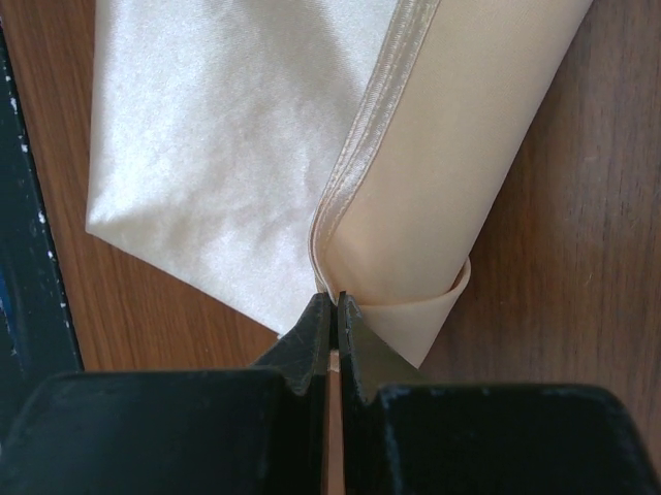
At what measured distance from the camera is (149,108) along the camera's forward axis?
195 millimetres

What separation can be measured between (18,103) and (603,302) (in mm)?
308

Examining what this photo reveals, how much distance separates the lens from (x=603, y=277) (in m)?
0.136

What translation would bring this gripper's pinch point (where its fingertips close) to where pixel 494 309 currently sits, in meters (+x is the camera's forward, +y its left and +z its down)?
(0.004, -0.060, 0.003)

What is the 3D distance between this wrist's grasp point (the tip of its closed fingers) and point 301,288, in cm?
3.4

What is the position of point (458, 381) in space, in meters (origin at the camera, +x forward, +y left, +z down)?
(0.034, -0.010, 0.011)

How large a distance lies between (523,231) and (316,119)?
0.287 feet

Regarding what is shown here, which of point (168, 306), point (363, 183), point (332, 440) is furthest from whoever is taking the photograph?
point (168, 306)

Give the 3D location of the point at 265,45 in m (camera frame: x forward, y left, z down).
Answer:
(0.159, 0.029, -0.082)

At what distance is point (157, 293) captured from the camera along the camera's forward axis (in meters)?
0.226

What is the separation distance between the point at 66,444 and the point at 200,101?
0.175m

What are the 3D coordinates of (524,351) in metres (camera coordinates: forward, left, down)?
(0.153, -0.070, 0.037)

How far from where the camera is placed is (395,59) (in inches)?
4.66

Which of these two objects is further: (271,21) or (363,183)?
(271,21)

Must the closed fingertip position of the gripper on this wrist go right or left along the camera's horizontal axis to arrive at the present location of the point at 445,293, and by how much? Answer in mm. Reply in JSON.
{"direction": "right", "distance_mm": 38}

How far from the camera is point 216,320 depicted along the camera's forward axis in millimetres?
213

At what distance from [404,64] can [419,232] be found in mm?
51

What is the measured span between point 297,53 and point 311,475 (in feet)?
0.473

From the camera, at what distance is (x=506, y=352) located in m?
0.156

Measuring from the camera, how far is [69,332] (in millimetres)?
268

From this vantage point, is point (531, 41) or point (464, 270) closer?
point (531, 41)

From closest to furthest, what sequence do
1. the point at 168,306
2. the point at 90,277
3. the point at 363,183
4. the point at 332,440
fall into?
the point at 332,440, the point at 363,183, the point at 168,306, the point at 90,277

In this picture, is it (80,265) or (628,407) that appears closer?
(628,407)

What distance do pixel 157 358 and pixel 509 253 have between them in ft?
0.670

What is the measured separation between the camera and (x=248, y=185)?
0.588 feet

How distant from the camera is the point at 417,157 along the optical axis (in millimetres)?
124

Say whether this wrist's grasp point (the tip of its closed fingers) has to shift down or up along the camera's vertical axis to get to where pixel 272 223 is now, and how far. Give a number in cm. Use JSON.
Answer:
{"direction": "up", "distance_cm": 3.1}
